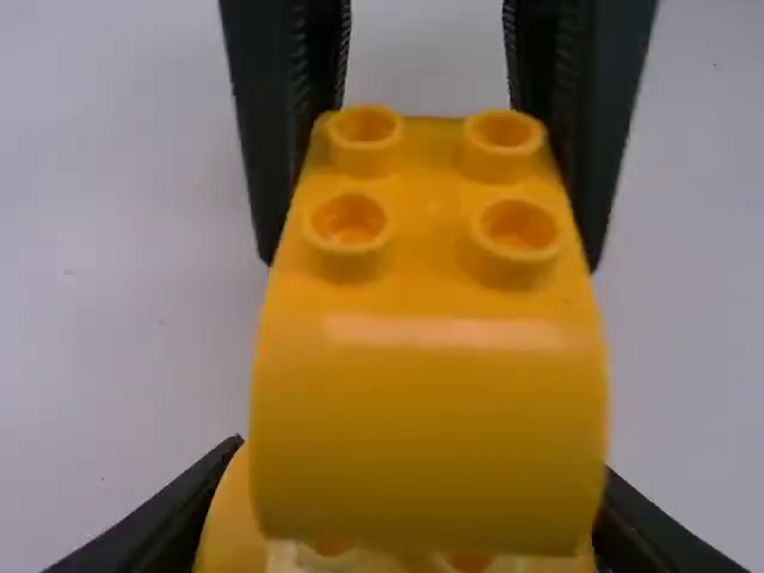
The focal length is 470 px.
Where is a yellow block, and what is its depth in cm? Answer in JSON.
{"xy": [438, 460], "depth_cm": 4.7}
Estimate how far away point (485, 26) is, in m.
0.220
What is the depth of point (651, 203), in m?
0.151
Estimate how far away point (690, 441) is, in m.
0.106
